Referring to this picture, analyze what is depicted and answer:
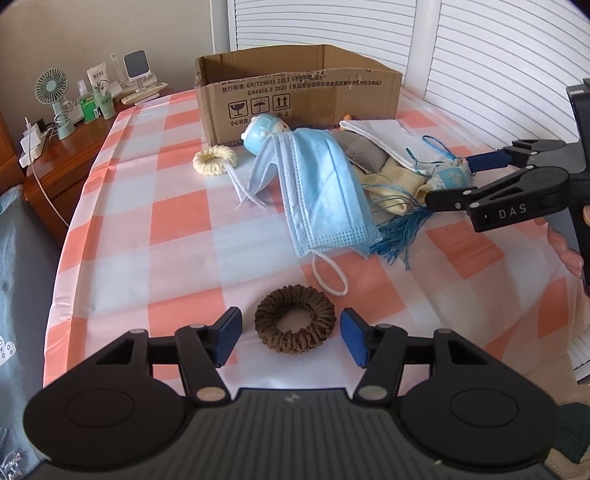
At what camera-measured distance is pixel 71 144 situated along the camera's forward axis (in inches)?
18.71

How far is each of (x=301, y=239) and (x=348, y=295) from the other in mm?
49

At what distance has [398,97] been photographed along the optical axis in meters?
0.31

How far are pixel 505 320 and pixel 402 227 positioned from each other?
112 millimetres

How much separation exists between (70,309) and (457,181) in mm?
357

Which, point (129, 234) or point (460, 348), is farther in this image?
point (129, 234)

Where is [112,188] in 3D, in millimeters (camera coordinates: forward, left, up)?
(252, 198, 63)

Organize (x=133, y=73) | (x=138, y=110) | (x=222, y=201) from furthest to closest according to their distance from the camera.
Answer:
(x=133, y=73) > (x=138, y=110) > (x=222, y=201)

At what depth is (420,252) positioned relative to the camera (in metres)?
0.20

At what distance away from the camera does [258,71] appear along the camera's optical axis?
44.0 cm

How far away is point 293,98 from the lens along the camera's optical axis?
0.895 feet

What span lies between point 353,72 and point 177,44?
2.843 feet

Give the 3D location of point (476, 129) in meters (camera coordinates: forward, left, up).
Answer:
(0.411, -0.358, 0.227)

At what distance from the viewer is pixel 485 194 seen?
0.15 m

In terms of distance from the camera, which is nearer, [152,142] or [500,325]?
[500,325]

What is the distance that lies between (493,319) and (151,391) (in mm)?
205

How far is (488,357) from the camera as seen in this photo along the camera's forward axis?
64 millimetres

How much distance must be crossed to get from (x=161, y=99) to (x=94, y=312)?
0.44 meters

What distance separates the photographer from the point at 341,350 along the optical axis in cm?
14.8

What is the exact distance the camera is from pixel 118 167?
0.905 feet

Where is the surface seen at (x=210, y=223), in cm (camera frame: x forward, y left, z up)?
(21.9, 6.8, 1.9)

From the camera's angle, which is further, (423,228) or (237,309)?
(423,228)

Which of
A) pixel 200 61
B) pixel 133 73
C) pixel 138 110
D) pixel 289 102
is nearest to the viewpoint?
pixel 289 102
